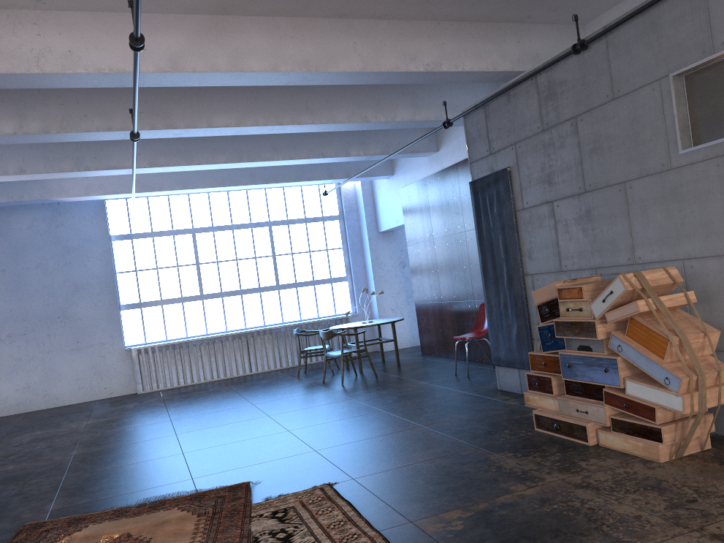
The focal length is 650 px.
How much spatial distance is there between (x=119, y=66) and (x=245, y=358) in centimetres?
802

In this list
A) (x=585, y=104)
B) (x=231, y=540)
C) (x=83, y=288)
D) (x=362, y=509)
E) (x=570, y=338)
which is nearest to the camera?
(x=231, y=540)

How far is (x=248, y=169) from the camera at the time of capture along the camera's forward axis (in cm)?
1160

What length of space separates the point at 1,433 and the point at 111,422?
1.74 metres

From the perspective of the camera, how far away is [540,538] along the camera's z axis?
133 inches

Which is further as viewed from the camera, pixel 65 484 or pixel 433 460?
pixel 65 484

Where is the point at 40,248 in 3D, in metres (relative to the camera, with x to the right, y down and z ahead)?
(-5.79, -0.40, 11.89)

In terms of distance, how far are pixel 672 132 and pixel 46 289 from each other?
1077 centimetres

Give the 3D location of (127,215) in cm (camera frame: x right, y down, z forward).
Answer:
(-446, -105, 1252)

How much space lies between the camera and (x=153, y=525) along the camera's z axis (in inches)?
174

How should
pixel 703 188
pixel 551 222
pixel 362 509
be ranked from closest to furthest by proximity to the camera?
pixel 362 509, pixel 703 188, pixel 551 222

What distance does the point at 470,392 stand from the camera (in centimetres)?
772

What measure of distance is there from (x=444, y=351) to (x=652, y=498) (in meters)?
7.55

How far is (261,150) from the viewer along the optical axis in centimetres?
970

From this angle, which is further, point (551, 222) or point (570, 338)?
point (551, 222)

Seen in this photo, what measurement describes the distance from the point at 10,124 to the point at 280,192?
6970mm

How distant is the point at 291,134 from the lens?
987 centimetres

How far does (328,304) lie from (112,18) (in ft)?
28.9

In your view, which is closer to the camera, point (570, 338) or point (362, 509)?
point (362, 509)

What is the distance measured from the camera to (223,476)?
553 cm

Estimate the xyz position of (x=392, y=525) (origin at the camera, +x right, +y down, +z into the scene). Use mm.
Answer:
(187, 1534, 3867)

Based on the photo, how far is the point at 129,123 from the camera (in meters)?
7.21

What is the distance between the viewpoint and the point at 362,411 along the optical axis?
748 cm
